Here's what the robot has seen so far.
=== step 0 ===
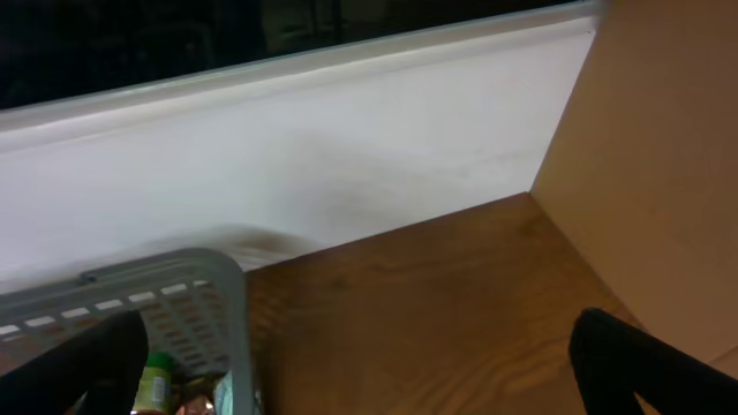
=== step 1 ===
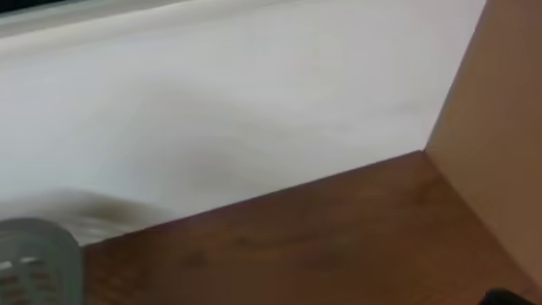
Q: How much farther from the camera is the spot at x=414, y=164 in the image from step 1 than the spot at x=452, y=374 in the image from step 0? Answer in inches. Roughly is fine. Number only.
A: 10
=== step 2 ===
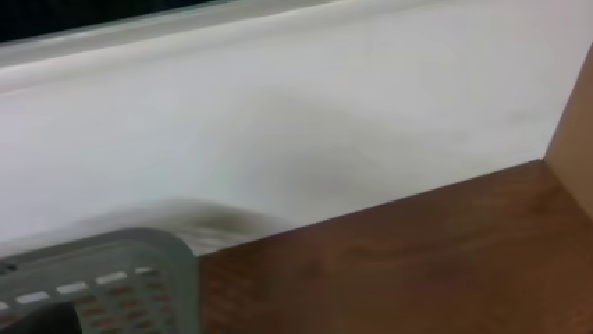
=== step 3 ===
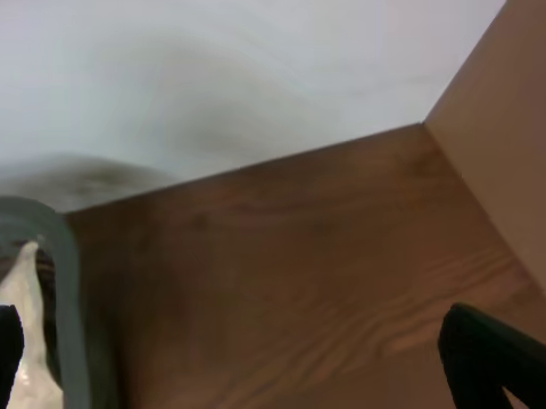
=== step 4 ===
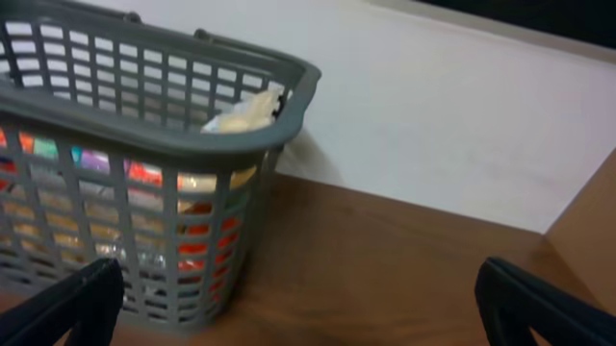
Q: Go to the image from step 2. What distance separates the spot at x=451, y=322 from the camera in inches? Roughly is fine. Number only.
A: 24
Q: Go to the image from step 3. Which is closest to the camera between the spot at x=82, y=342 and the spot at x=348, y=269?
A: spot at x=82, y=342
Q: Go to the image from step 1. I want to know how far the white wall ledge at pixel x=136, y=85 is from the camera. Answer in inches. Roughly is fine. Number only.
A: 21
